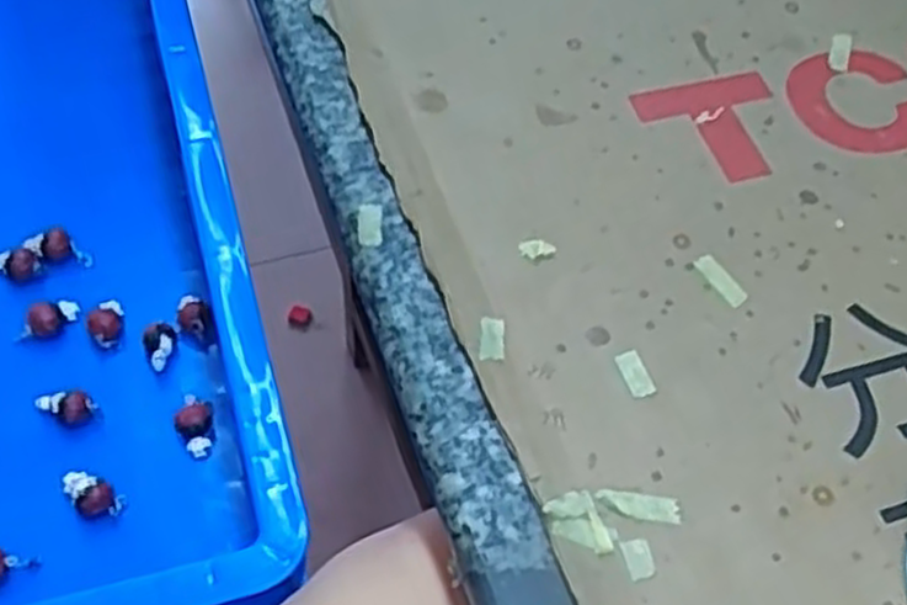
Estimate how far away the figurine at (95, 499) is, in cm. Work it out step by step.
Endpoints: (65, 496), (118, 496)
Actual size ~ 2.8 cm
Size in the image = 118 - 65 = 53 px
Focal length ~ 980 px
Distance from the camera = focal length * actual size / size in the image = 980 * 2.8 / 53 = 51.8 cm
